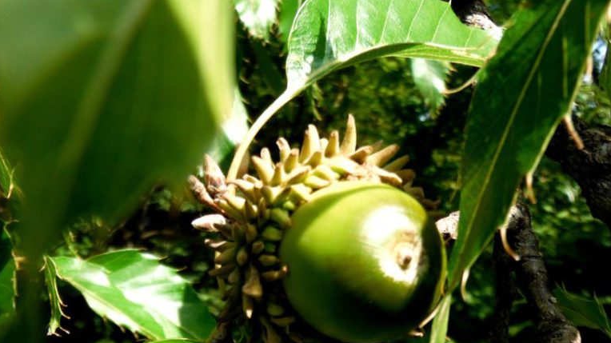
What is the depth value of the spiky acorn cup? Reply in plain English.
I'd say 12.5 centimeters.
